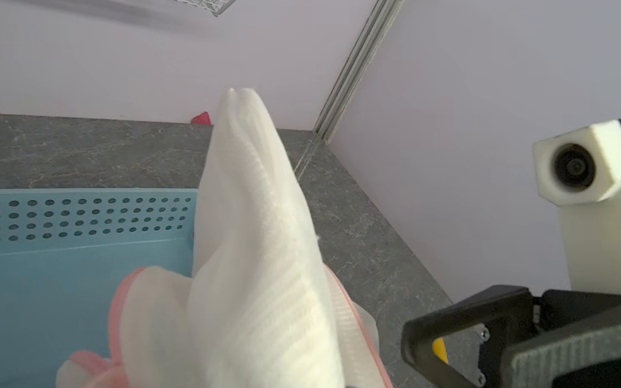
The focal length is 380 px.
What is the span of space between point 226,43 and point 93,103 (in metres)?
0.244

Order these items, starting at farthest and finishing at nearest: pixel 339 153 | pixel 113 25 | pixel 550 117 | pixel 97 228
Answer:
pixel 339 153, pixel 550 117, pixel 113 25, pixel 97 228

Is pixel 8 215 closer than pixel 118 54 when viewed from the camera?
Yes

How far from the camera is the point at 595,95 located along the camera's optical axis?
579mm

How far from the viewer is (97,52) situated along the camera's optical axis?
1.907 feet

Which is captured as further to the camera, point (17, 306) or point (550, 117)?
point (550, 117)

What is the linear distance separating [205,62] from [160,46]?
3.40 inches

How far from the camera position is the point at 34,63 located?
1.780 feet

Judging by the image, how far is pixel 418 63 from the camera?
79.0 cm

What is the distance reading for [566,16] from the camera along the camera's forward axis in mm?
601

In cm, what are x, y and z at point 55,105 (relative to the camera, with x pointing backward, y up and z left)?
(-59.4, 12.9, 39.5)

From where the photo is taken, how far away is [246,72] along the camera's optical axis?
0.760 metres

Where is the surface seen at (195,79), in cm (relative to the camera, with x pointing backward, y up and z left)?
(-70.4, 19.9, 21.2)

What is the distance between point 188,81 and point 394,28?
17.78 inches

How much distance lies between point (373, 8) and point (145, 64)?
493 mm

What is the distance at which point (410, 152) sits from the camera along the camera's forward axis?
81.2 cm

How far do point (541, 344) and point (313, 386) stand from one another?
3.00 inches

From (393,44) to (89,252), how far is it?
694 millimetres

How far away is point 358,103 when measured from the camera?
0.912 m

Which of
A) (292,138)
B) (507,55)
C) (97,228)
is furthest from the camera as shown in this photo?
(292,138)

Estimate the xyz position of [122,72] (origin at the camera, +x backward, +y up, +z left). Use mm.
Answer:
(-622, 186, 305)

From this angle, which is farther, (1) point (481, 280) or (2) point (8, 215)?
(1) point (481, 280)

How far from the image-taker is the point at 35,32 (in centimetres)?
52.2
